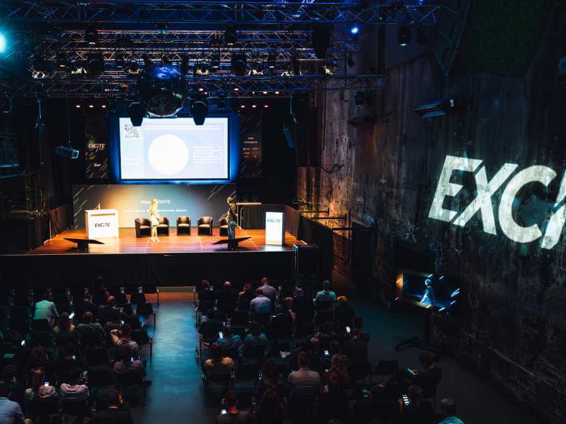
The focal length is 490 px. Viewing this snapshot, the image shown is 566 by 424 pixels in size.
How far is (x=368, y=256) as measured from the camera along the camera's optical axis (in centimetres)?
1465

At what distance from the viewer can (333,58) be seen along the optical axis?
54.1 feet

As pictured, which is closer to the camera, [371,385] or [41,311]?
[371,385]

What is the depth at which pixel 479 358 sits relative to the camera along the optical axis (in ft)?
32.1

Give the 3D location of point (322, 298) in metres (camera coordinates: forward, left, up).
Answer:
(11.05, -0.80, -1.90)

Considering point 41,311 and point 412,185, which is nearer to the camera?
point 41,311

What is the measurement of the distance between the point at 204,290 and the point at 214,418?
4533mm

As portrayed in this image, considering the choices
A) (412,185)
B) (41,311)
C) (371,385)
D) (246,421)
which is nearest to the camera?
(246,421)

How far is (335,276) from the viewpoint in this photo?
1691cm

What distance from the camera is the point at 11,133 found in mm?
17463

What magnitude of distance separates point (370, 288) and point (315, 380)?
7.95 m

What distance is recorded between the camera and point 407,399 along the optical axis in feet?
22.8

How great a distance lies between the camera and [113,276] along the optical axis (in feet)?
48.1

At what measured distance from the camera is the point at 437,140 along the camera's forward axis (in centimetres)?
1119

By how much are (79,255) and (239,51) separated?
789 centimetres

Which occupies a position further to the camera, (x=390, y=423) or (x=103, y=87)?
(x=103, y=87)

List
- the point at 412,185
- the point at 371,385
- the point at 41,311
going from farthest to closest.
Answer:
the point at 412,185, the point at 41,311, the point at 371,385

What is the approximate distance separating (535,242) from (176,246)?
1116 centimetres

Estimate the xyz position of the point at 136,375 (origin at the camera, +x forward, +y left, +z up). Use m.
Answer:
(7.52, 2.33, -2.56)

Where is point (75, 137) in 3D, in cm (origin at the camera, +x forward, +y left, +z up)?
(1994, 895, 321)

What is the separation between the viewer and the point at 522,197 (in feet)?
28.2

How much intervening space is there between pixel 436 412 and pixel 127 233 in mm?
15141

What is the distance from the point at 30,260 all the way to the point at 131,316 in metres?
6.11
